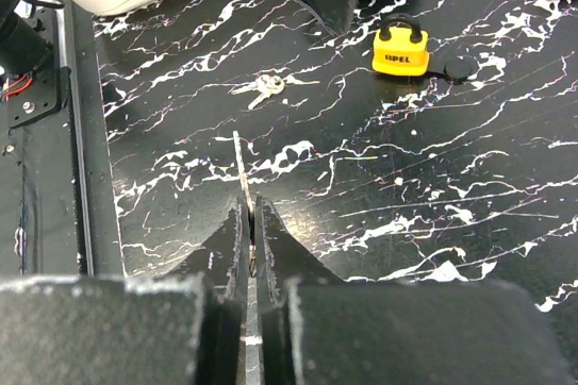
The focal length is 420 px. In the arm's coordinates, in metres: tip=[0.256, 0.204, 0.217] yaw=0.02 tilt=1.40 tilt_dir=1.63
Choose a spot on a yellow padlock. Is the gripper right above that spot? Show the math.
Yellow padlock: pixel (400, 55)
Where the gripper would land: (320, 302)
Offset right in the image ≈ 0.093 m
Offset up in the image ≈ 0.198 m
Image right, in the arm's axes = (cos(yaw), sin(yaw)) = (cos(0.02), sin(0.02)) = (1.000, 0.020)
Image up, in the arm's axes = (-sin(yaw), cos(yaw)) = (-0.020, 1.000)
Move = offset right · image right + offset up · image up = 0.093 · (1.000, 0.020) + 0.198 · (-0.020, 1.000) = (0.089, 0.200) m
Target = tip + move = (0.256, 0.204) + (0.089, 0.200) = (0.345, 0.404) m
Length of the move = √(0.089² + 0.200²) = 0.219 m
Lined up (within 0.02 m)? 0.219 ≥ 0.02, so no
